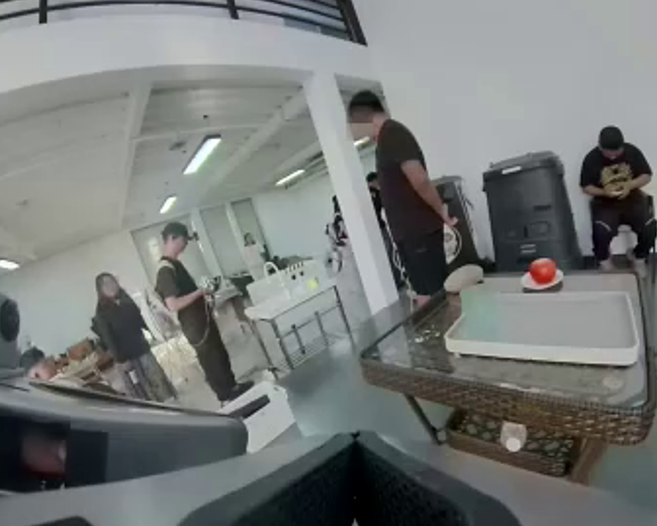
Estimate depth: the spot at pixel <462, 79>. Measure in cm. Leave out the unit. 236.5
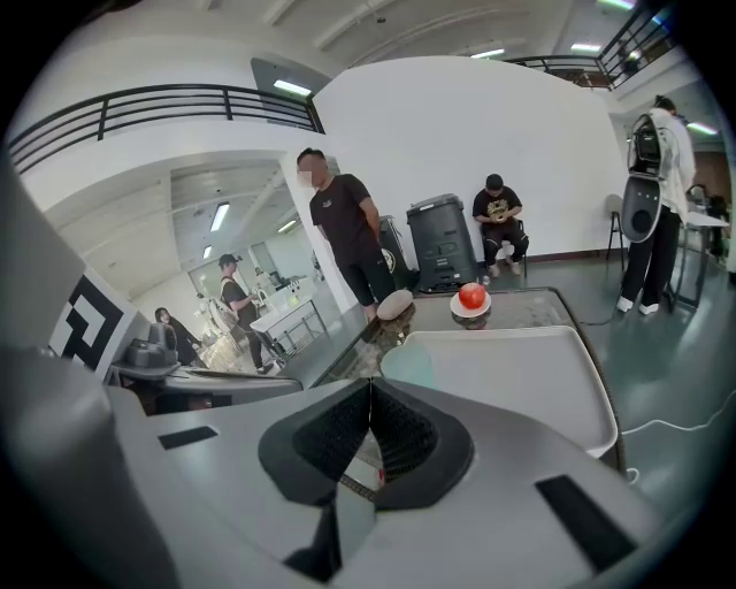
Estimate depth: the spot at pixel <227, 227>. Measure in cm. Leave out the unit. 349.8
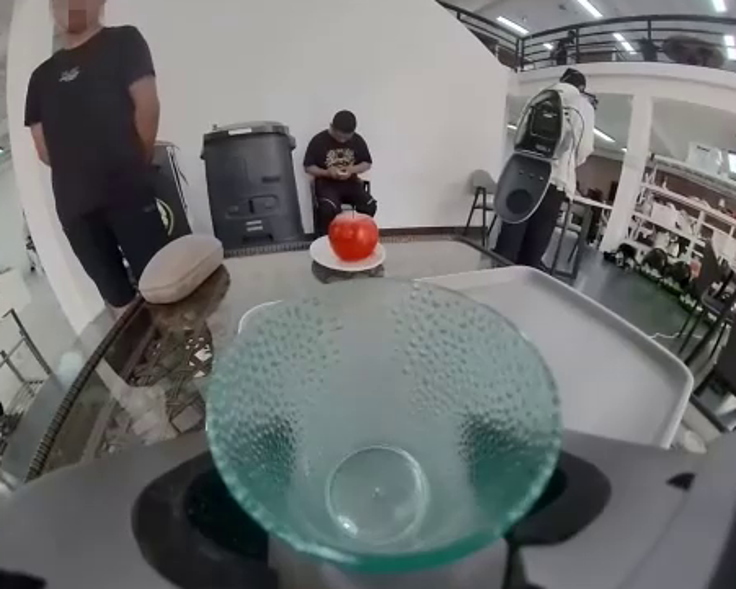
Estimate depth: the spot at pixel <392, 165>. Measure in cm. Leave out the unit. 222.8
